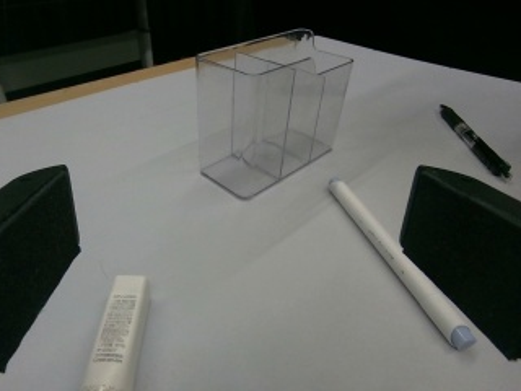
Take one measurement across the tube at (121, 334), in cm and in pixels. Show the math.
Real size ≈ 2.2 cm
Opposite edges: (99, 330), (142, 338)
Apparent size = √((142 − 99)² + (338 − 330)²) = 44 px
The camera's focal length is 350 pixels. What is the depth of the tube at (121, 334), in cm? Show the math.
Distance = focal length × real size ÷ apparent size = 350 × 2.2 ÷ 44 = 17.5 cm
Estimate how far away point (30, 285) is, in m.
0.071
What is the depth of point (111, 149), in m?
0.355
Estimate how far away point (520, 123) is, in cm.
39.1
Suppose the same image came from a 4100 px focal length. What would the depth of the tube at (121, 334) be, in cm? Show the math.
Distance = focal length × real size ÷ apparent size = 4100 × 2.2 ÷ 44 = 205.0 cm
